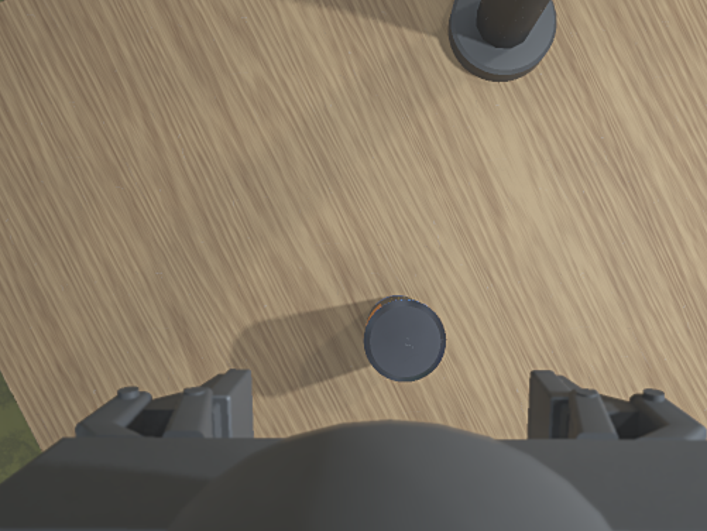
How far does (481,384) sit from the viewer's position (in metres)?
0.48

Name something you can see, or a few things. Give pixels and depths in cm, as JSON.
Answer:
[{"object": "can", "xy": [404, 339], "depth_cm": 35.0}]

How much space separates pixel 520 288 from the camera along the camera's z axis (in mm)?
480

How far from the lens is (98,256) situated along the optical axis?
496 mm

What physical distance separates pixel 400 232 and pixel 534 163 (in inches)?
5.20

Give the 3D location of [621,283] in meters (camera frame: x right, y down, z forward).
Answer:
(0.236, 0.015, 0.476)

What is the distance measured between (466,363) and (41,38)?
0.46 m

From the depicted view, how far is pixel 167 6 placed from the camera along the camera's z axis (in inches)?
19.69

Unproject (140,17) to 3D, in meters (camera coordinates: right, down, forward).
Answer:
(-0.182, -0.212, 0.501)

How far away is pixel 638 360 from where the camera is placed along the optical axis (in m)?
0.47

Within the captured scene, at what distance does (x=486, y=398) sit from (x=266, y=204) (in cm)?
25.6

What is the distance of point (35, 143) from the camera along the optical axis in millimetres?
501

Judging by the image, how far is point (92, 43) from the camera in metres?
0.50

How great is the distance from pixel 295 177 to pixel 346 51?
117 millimetres

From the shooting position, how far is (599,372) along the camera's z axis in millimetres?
475
